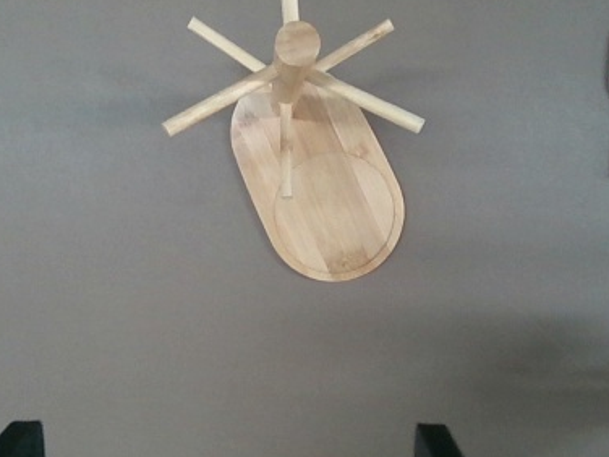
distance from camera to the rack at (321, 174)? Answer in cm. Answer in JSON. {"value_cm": 61.8}
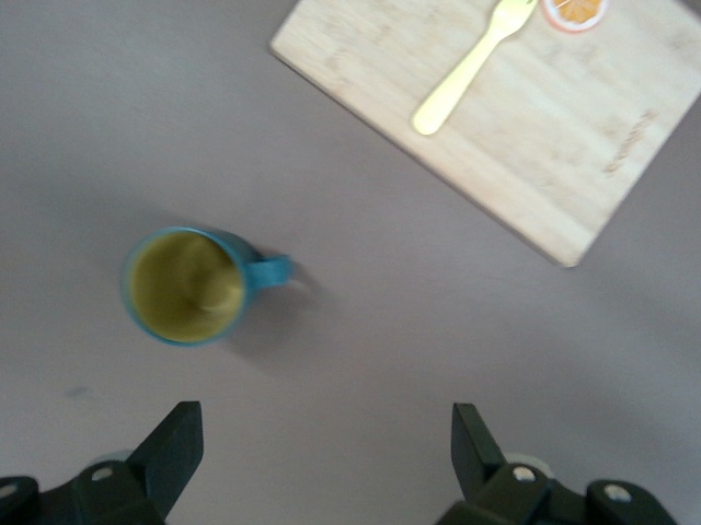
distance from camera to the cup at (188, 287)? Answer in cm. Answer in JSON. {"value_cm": 37.7}
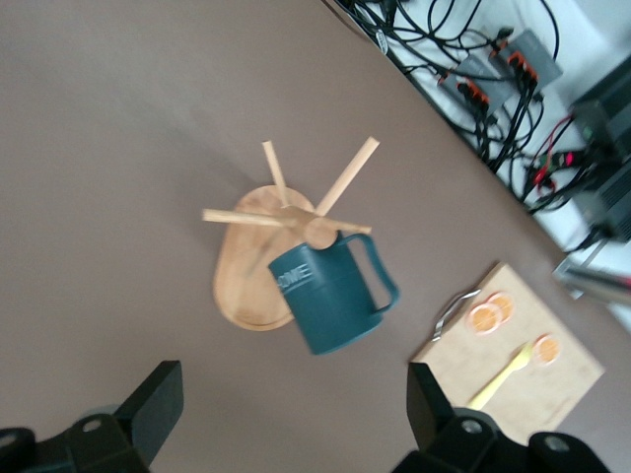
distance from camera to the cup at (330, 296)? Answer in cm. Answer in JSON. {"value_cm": 33.5}
